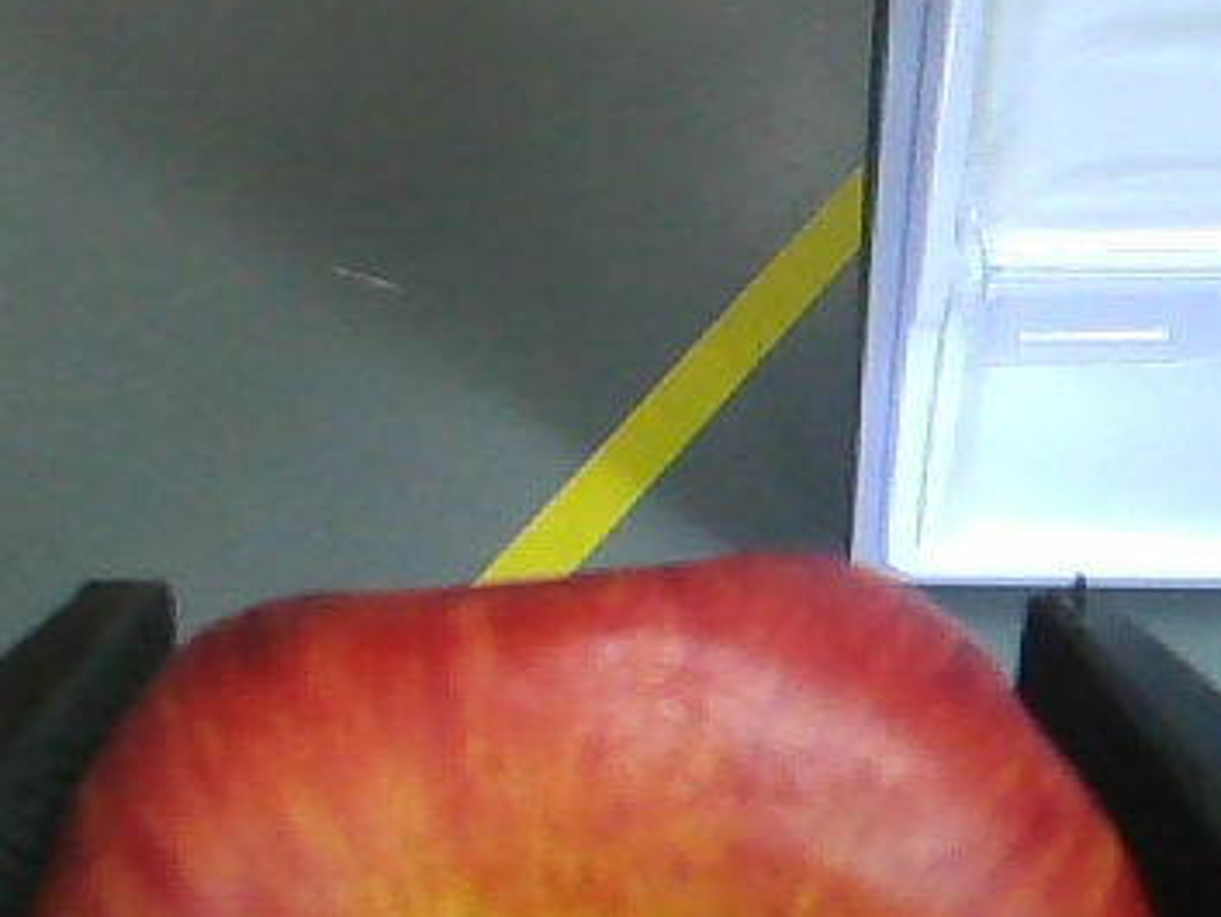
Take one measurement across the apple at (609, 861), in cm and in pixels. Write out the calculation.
Physical span ≈ 5.7 cm
Edges: (53, 861), (1125, 861)
Apparent span = 1125 − 53 = 1072 px
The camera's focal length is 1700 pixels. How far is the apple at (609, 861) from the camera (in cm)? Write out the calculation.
Distance = focal length × physical span / apparent span = 1700 × 5.7 / 1072 = 9.0 cm
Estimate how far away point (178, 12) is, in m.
1.770
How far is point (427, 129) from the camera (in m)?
1.626
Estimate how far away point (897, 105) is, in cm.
84.3
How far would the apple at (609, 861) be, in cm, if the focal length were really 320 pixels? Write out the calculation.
Distance = focal length × physical span / apparent span = 320 × 5.7 / 1072 = 1.7 cm
